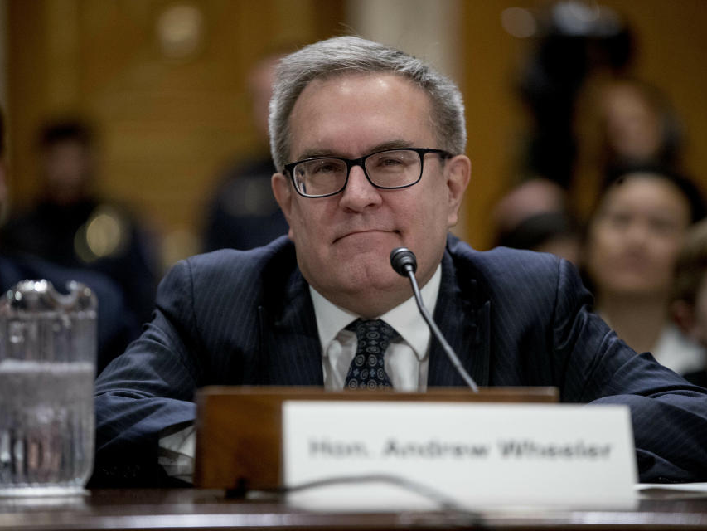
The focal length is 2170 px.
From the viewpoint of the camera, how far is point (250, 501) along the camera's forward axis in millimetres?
2379

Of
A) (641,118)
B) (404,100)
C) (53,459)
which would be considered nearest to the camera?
(53,459)

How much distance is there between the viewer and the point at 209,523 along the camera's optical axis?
6.77 feet

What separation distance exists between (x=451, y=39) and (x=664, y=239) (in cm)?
379

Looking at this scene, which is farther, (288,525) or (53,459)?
(53,459)

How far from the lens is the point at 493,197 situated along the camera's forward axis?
10.6m

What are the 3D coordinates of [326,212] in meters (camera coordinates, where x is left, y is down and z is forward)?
(0.05, -0.09, 3.84)

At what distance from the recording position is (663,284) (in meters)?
7.01

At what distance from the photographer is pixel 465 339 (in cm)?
394

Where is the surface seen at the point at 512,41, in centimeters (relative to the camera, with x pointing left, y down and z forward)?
(-79, -112, 1080)

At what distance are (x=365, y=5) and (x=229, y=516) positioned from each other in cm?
890

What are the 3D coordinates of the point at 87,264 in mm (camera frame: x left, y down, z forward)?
(1085, -5, 8837)

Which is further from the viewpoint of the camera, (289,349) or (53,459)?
(289,349)

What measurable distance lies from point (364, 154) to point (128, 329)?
7.00 ft

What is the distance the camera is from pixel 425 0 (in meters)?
10.7

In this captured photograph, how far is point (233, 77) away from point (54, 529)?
31.2 ft

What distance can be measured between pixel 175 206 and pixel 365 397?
899cm

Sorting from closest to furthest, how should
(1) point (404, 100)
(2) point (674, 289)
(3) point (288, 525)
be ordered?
1. (3) point (288, 525)
2. (1) point (404, 100)
3. (2) point (674, 289)

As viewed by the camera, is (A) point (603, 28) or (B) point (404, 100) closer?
(B) point (404, 100)

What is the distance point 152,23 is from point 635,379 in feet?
25.9

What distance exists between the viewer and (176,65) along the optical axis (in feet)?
37.4

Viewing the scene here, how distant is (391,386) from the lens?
376cm

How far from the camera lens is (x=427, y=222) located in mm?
3883
